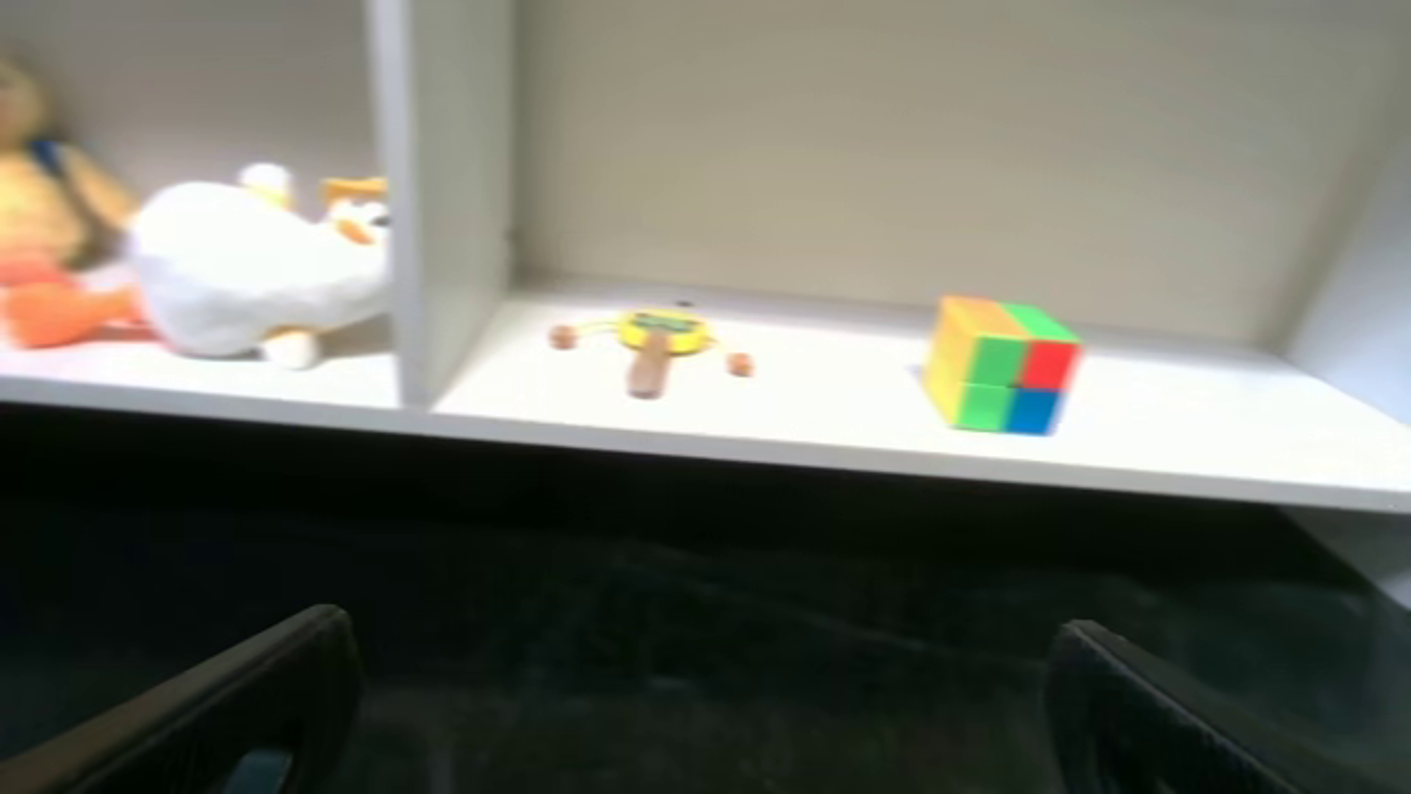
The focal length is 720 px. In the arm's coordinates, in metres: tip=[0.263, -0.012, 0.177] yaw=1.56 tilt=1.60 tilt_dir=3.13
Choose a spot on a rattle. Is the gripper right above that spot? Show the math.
Rattle: at (664, 331)
Going straight down, the gripper lands: below the image
Gap right in the image ≈ -0.019 m
Gap up in the image ≈ 0.289 m
Image right, in the arm's axes = (cos(yaw), sin(yaw)) = (cos(1.56), sin(1.56)) = (0.011, 1.000)
Image up, in the arm's axes = (-sin(yaw), cos(yaw)) = (-1.000, 0.011)
Move = gap right · image right + gap up · image up = -0.019 · (0.011, 1.000) + 0.289 · (-1.000, 0.011) = (-0.289, -0.016) m
Target = tip + move = (0.263, -0.012) + (-0.289, -0.016) = (-0.026, -0.028) m
Distance to move = √((-0.289)² + (-0.016)²) = 0.289 m
Lined up (within 0.02 m)? 0.289 ≥ 0.02, so no
